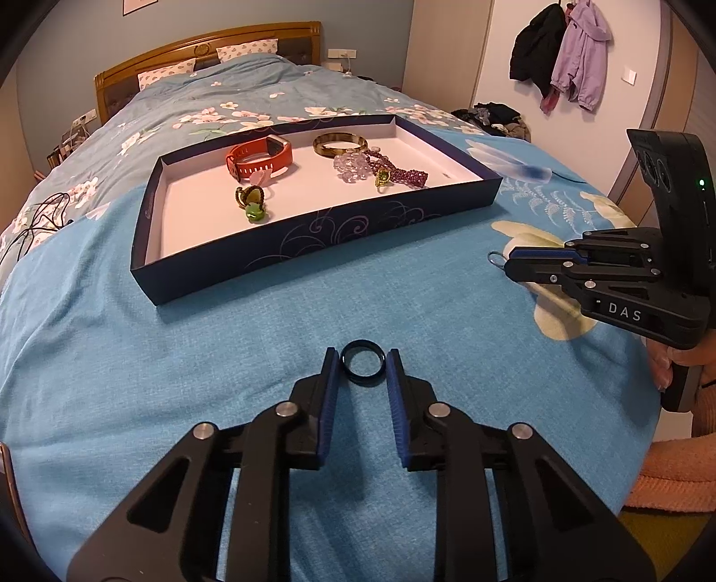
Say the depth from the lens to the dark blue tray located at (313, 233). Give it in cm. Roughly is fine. Approximately 16 cm
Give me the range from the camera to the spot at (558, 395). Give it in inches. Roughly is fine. Approximately 5 in
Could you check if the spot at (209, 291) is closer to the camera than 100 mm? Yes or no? No
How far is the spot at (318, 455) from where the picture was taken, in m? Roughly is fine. Approximately 0.07 m
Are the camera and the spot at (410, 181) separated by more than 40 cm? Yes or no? No
